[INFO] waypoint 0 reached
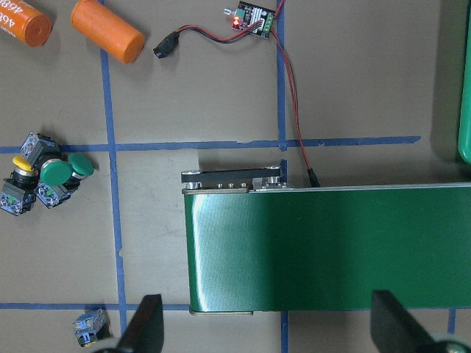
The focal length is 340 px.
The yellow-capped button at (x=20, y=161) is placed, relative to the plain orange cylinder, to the left in this shot.
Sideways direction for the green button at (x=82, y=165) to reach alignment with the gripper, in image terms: right.
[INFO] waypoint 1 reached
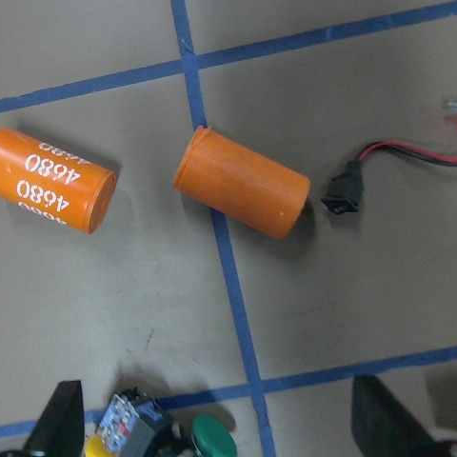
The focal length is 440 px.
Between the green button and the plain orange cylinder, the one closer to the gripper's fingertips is the plain orange cylinder.
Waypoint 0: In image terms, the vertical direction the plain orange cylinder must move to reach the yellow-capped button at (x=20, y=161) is down.
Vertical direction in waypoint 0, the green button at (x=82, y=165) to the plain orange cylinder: up.
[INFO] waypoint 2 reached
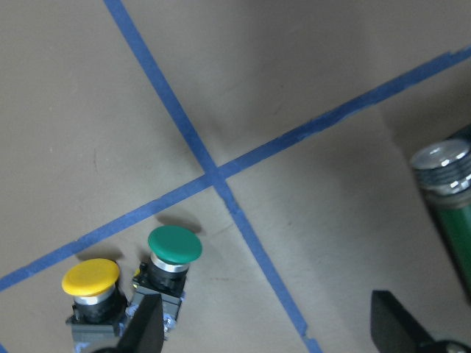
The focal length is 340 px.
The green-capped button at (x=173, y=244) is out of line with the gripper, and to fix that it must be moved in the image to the right.
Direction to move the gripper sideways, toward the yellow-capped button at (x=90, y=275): left.
